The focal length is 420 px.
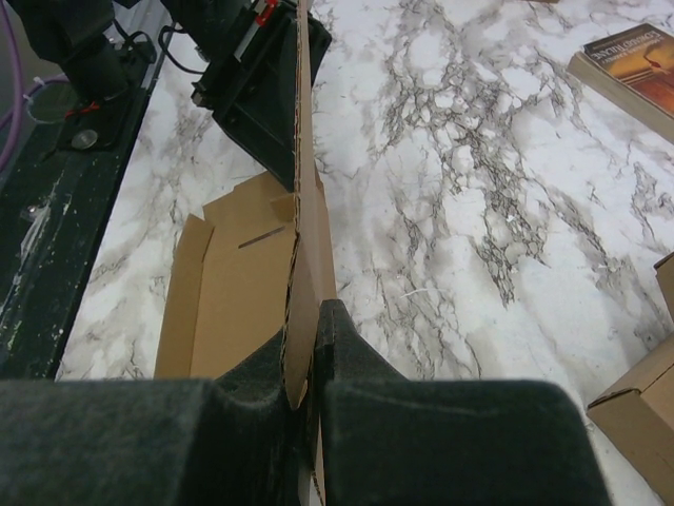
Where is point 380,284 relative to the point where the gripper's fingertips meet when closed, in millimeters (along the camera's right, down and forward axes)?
(43, 7, 214)

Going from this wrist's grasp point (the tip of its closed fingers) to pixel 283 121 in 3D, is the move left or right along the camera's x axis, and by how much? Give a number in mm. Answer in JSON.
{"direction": "left", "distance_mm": 35}

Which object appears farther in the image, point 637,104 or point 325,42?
point 637,104

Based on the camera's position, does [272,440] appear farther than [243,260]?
No

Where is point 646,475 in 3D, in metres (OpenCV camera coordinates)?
(0.204, 0.147, 0.273)

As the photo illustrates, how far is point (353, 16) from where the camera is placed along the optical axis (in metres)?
0.577

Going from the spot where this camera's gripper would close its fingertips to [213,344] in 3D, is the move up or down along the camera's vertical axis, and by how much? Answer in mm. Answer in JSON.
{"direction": "down", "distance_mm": 52}

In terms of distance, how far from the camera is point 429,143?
0.443 meters

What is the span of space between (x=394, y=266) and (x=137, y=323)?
0.758 feet

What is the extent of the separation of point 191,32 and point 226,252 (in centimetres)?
17.9

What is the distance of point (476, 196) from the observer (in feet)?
1.325

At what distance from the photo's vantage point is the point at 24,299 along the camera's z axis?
0.379m

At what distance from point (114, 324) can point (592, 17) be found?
0.674 m

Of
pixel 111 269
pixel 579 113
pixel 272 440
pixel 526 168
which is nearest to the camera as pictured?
pixel 272 440

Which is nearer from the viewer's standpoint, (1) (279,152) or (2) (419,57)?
(1) (279,152)

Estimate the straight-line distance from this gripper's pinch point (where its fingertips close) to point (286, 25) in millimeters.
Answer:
219

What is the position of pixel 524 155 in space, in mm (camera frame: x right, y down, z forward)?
(192, -103, 427)

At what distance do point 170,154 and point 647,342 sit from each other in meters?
0.489

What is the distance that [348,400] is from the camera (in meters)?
0.033

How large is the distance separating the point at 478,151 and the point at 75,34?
0.429 metres

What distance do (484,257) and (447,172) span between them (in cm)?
10.3

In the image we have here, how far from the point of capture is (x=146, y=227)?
1.353 feet

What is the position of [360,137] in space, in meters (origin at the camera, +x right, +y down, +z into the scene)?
(0.024, -0.129, 0.455)

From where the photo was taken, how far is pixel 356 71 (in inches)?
20.24

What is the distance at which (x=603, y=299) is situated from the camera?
34.2cm

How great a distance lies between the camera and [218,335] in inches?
12.96

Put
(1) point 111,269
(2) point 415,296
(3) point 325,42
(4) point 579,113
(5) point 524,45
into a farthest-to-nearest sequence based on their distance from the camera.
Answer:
(5) point 524,45 → (4) point 579,113 → (1) point 111,269 → (2) point 415,296 → (3) point 325,42
